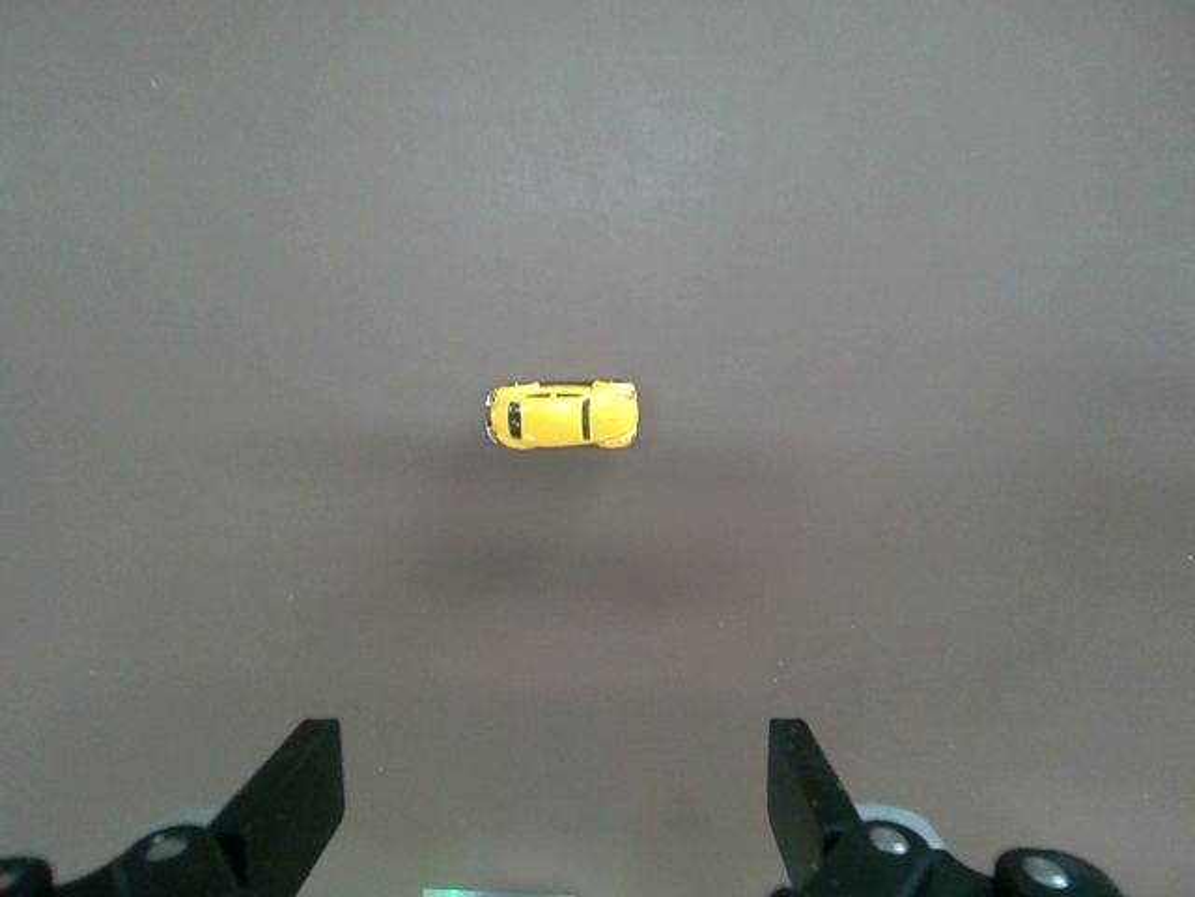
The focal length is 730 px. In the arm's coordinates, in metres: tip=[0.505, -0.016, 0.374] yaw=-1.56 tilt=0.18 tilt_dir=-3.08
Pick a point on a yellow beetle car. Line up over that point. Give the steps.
Yellow beetle car: pixel (594, 412)
Spot straight below the gripper: (582, 410)
Offset right in the image ≈ 0.009 m
Offset up in the image ≈ -0.002 m
Image right, in the arm's axes = (cos(yaw), sin(yaw)) = (cos(-1.56), sin(-1.56)) = (0.011, -1.000)
Image up, in the arm's axes = (-sin(yaw), cos(yaw)) = (1.000, 0.011)
Move = offset right × image right + offset up × image up = 0.009 × (0.011, -1.000) + (-0.002) × (1.000, 0.011) = (-0.002, -0.009) m
New position = tip + move = (0.505, -0.016) + (-0.002, -0.009) = (0.503, -0.025) m
Distance to move = √((-0.002)² + (-0.009)²) = 0.009 m
Already lined up (within 0.02 m)? 0.009 < 0.02, so yes
